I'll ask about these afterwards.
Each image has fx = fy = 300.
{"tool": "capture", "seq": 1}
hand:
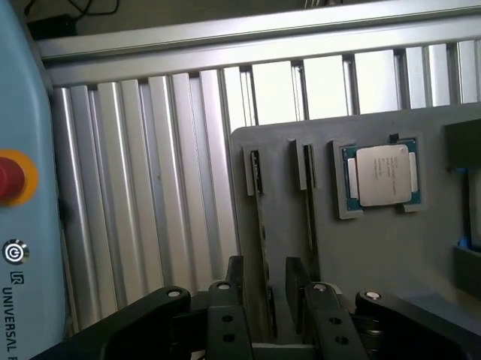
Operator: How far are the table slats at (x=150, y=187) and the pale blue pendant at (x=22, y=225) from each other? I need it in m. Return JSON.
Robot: {"result_m": 0.088}
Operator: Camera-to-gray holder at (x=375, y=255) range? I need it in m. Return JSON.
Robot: {"result_m": 0.227}
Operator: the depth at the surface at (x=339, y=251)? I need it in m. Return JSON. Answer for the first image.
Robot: {"result_m": 0.227}
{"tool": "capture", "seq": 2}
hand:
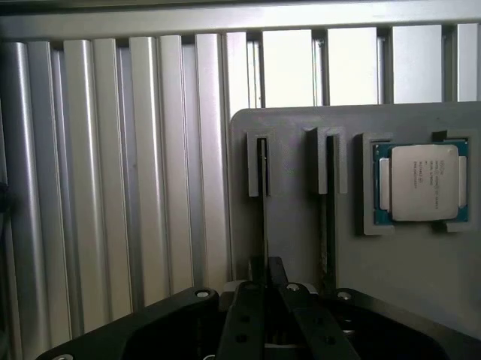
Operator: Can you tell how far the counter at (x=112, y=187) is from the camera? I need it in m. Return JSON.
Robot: {"result_m": 0.185}
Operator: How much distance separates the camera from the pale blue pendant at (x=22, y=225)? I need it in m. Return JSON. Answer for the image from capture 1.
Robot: {"result_m": 0.194}
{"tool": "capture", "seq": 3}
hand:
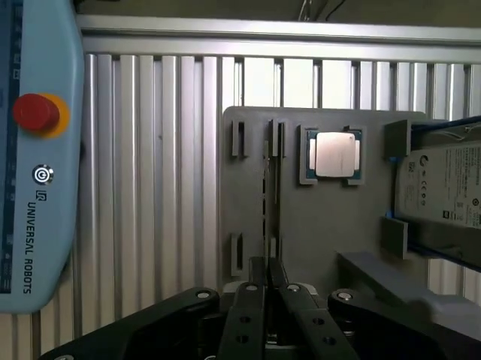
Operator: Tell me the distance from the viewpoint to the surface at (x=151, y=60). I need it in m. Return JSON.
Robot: {"result_m": 0.291}
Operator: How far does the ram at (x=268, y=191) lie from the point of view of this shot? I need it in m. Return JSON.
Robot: {"result_m": 0.291}
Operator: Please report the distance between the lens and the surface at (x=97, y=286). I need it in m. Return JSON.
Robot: {"result_m": 0.294}
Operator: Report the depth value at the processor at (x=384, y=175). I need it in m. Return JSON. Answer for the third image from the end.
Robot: {"result_m": 0.210}
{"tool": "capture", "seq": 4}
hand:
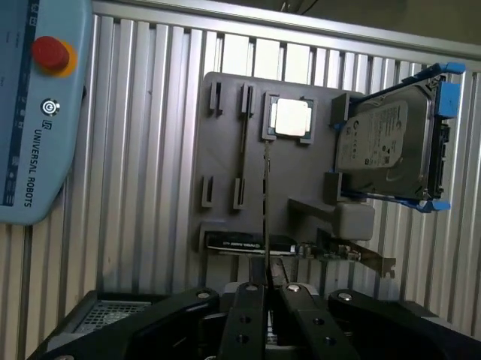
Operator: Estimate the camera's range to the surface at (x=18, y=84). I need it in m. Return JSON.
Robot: {"result_m": 0.290}
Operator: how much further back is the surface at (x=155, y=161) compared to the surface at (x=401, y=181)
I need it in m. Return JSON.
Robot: {"result_m": 0.094}
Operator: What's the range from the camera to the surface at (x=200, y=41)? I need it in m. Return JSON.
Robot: {"result_m": 0.357}
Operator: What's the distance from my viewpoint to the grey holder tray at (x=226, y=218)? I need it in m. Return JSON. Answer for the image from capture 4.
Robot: {"result_m": 0.359}
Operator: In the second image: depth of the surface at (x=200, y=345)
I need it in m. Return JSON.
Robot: {"result_m": 0.102}
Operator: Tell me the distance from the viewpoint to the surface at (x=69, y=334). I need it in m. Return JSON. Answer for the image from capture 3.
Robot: {"result_m": 0.291}
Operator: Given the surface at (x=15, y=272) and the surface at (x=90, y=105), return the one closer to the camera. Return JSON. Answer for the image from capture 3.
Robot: {"result": "surface at (x=15, y=272)"}
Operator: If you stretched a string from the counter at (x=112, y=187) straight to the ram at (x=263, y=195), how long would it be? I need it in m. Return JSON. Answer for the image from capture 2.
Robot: {"result_m": 0.097}
